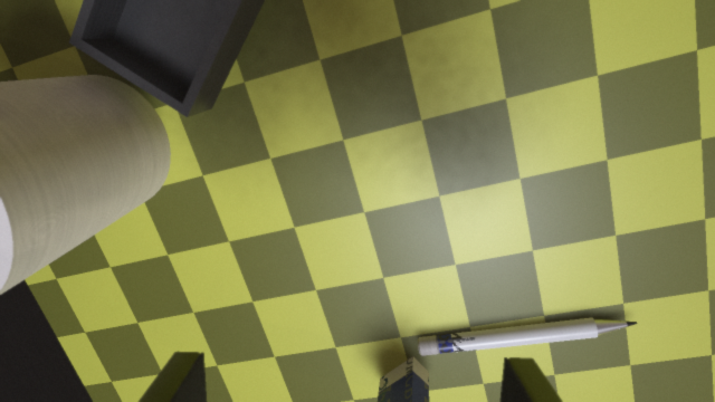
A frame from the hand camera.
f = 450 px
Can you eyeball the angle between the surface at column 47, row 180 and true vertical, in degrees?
1
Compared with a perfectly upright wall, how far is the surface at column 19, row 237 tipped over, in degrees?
1
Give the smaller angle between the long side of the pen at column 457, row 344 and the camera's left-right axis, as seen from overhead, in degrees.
13
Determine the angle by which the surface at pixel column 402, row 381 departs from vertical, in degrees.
0
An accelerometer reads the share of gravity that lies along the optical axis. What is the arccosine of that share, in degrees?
21
